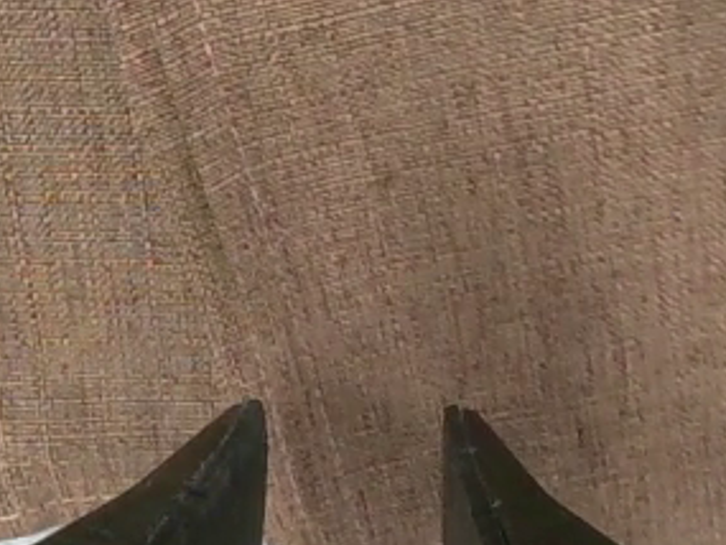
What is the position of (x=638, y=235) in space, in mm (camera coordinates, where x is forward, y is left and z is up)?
(154, -42, 6)

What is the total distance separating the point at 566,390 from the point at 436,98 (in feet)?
0.17

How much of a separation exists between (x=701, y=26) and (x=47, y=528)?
0.14 m

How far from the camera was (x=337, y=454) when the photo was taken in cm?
16.9

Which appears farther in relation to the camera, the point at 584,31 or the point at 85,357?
the point at 85,357

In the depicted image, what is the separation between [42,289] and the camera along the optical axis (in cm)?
16.3

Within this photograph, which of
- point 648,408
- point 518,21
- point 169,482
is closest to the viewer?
point 169,482

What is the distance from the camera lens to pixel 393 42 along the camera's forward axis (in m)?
0.14

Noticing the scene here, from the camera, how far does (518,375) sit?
0.16 meters

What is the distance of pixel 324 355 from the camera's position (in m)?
0.16

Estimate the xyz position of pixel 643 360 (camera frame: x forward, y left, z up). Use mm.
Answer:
(161, -45, -14)

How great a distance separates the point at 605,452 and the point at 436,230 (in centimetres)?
4.8

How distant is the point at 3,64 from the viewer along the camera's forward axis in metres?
0.15

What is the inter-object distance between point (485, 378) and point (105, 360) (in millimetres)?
63

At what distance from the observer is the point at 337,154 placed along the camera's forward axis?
15.1 cm

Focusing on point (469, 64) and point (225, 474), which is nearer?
point (225, 474)

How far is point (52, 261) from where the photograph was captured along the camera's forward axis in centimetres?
16.1

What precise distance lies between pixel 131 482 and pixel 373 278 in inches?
2.23

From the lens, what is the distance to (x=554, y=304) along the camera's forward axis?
0.518 ft

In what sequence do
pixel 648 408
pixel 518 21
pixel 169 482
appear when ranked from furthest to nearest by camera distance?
pixel 648 408 → pixel 518 21 → pixel 169 482

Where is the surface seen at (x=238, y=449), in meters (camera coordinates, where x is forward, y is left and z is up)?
(0.128, 0.016, -0.023)

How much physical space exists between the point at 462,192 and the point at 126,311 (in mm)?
58

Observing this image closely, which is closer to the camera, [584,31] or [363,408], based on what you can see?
[584,31]
